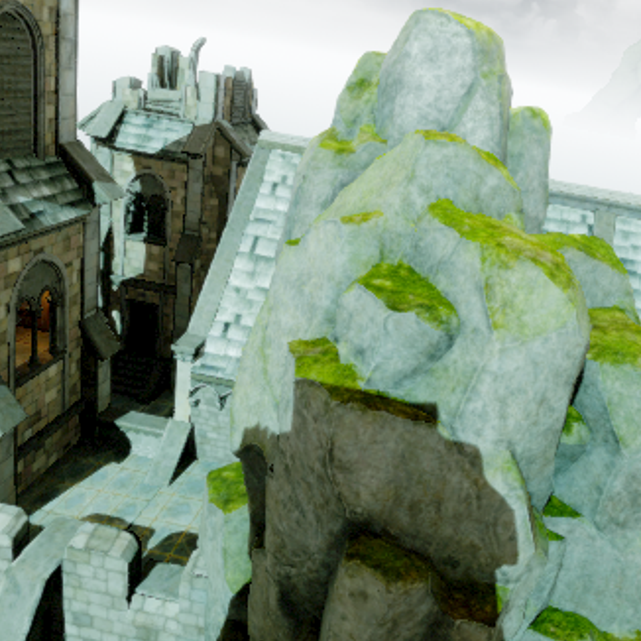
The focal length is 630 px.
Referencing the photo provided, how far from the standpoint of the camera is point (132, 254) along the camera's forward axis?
29.9 metres

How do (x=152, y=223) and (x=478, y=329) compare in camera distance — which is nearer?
(x=478, y=329)

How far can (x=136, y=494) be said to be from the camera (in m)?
19.2

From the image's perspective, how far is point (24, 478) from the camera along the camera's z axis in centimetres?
1906

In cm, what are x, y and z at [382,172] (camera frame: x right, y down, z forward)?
(100, -234, 954)

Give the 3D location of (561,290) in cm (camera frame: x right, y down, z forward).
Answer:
(298, -39, 738)

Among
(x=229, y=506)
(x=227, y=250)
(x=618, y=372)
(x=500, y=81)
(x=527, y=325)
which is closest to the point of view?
(x=527, y=325)

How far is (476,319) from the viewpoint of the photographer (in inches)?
299

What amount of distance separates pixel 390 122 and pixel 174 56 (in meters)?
23.4

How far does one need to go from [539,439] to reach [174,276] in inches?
942

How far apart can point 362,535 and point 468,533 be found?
4.33ft

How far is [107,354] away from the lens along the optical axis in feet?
65.7

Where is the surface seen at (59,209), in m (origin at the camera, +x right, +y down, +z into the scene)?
(-6.55, -3.00, 17.25)

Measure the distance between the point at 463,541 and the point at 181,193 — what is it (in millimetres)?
23120

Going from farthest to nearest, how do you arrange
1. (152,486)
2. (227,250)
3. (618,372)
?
(227,250) → (152,486) → (618,372)

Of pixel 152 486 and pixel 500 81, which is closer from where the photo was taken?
pixel 500 81

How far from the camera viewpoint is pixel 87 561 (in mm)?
14232

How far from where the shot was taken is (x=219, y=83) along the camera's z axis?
26724 mm

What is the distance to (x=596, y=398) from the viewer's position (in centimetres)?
873

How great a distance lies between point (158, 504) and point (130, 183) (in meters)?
15.2

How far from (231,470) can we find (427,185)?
7.81 m

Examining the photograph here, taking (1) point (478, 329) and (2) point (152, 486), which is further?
(2) point (152, 486)

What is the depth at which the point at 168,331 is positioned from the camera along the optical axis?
30862 millimetres
